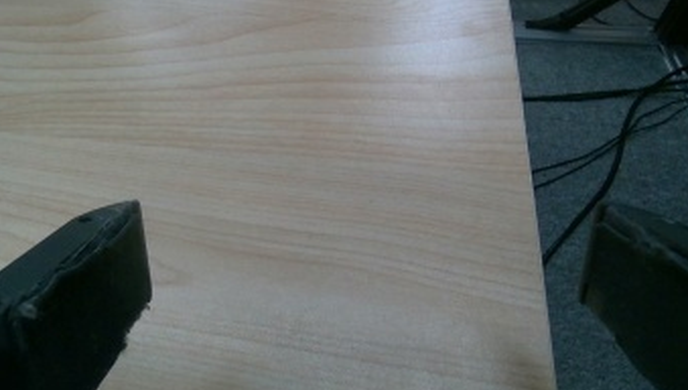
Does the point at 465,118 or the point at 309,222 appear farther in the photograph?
the point at 465,118

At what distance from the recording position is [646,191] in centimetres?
93.5

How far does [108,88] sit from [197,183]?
0.071 metres

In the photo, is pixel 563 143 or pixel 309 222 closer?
pixel 309 222

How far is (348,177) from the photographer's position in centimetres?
14.8

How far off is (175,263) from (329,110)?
0.258 feet

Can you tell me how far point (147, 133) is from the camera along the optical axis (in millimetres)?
164

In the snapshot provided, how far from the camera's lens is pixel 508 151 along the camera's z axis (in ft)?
0.504

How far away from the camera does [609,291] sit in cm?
8.1

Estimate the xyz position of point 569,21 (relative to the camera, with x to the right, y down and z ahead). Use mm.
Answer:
(630, -487, 1247)

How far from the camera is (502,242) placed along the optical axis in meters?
0.133

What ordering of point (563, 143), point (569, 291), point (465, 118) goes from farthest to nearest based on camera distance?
point (563, 143), point (569, 291), point (465, 118)

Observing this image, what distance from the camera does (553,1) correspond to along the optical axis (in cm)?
137.4

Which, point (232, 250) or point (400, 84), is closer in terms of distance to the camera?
point (232, 250)

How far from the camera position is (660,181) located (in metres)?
0.950

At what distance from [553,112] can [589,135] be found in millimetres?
98

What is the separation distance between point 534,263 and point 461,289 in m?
0.023

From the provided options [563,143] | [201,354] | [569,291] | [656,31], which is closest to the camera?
[201,354]

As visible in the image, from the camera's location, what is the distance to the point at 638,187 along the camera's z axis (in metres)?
0.942

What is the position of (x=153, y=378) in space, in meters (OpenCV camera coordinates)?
(-0.049, 0.047, 0.111)

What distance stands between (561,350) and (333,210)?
742 millimetres

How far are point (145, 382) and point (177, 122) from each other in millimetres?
95

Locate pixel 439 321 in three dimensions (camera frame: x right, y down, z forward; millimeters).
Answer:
(25, 34, 119)
